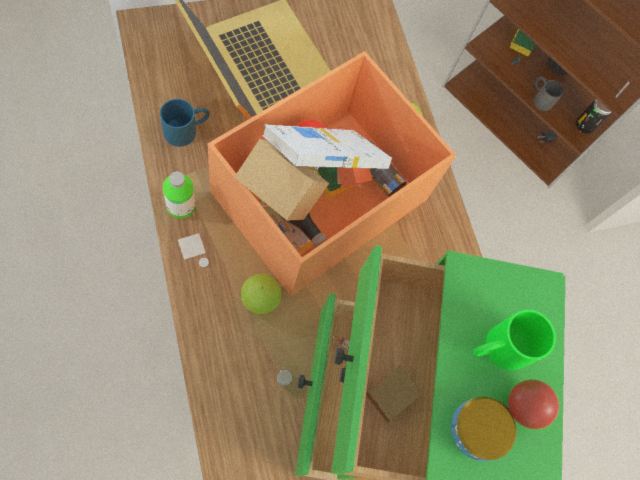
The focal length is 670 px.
Of the tile near (191,246) and the can near (483,428), the more remote from the camera is the tile.
The estimated width of the can near (483,428) is 0.1 metres.
The range from the camera to the mug near (178,118) is 1.5 metres.
